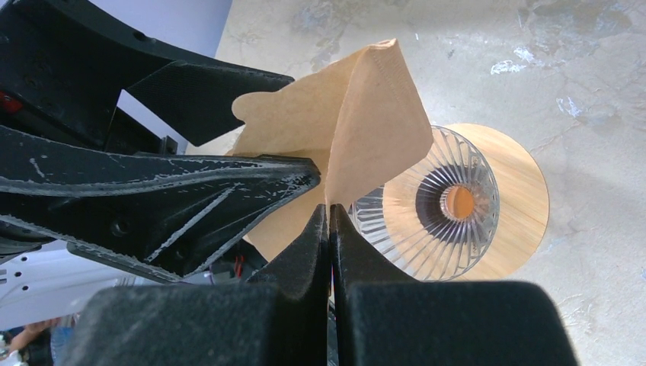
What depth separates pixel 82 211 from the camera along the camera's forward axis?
121mm

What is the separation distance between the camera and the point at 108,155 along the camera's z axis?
0.368 ft

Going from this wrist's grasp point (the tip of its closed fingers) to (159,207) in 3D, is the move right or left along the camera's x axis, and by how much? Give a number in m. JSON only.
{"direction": "left", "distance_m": 0.069}

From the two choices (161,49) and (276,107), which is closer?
(276,107)

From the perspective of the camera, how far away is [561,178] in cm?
32.2

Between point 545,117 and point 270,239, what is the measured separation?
0.31 metres

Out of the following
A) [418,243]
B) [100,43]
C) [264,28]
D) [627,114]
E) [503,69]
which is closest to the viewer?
[100,43]

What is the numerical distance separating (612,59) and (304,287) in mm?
379

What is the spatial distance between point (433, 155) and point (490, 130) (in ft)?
0.14

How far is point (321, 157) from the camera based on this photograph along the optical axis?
148mm

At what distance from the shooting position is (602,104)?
1.001ft

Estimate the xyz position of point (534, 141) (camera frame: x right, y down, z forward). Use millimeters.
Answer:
(211, -48, 337)

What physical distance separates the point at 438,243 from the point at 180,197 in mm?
187

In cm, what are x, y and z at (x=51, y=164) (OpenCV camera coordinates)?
(-8.6, -0.7, 10.1)

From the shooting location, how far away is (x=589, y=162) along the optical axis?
12.18 inches

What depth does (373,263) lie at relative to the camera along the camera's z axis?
88 mm

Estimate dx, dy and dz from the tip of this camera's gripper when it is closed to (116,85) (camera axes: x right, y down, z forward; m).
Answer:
(-0.102, -0.076, 0.012)

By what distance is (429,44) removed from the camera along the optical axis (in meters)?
0.41

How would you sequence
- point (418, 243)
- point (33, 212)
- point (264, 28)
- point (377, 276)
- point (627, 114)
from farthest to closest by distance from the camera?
point (264, 28) > point (627, 114) > point (418, 243) > point (33, 212) > point (377, 276)

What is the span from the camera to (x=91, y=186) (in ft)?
0.35

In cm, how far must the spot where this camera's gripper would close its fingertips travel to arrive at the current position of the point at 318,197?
2.6

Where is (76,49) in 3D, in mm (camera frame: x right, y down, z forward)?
(-110, -60, 143)

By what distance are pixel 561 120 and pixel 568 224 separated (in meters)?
0.10

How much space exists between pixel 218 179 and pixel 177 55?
76mm

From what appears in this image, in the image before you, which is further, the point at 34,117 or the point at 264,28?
the point at 264,28

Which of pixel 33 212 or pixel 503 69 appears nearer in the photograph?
pixel 33 212

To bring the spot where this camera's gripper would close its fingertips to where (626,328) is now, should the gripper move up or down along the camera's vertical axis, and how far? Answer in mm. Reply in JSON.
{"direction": "down", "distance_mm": 98}
